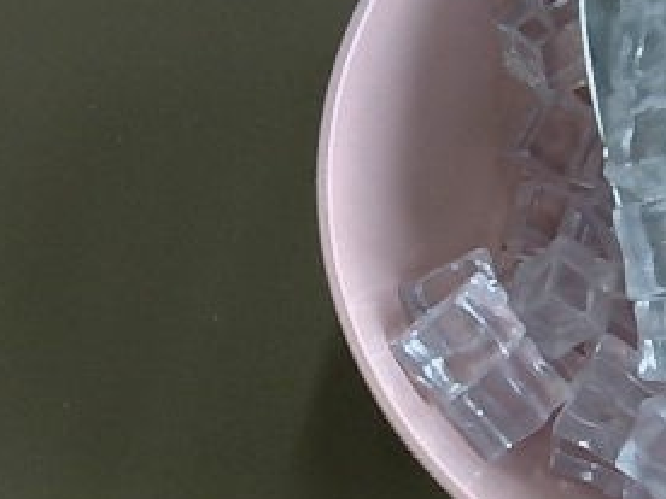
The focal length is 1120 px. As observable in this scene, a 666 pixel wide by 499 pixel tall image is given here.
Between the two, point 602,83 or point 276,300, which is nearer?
point 602,83

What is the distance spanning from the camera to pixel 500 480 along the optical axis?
270 mm

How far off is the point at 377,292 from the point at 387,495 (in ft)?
0.281

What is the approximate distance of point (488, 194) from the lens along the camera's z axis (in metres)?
0.336

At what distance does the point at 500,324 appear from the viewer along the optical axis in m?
0.280

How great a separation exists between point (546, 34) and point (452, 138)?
0.039 m

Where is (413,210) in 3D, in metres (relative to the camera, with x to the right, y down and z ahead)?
(0.022, -0.011, 0.309)

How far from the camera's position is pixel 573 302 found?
11.30 inches

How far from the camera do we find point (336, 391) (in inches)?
13.73

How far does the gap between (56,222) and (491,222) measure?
0.463 feet

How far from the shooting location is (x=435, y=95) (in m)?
0.308

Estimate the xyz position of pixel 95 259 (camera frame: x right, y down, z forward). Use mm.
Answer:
(-75, 4, 372)

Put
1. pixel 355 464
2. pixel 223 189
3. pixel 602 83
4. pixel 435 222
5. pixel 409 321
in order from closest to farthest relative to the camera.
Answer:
pixel 602 83 → pixel 409 321 → pixel 435 222 → pixel 355 464 → pixel 223 189

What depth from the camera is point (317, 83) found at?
14.69 inches

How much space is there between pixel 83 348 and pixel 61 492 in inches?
1.80

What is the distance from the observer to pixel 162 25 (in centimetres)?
38.7

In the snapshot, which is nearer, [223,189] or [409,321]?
[409,321]

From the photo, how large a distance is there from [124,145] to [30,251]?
4.5 cm

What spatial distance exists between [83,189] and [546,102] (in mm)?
154

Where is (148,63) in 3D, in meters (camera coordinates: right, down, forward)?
(-0.059, -0.060, 0.385)

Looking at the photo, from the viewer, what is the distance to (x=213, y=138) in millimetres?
375

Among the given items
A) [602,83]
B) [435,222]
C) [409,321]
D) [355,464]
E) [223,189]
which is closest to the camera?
[602,83]

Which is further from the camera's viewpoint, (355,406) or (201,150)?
(201,150)
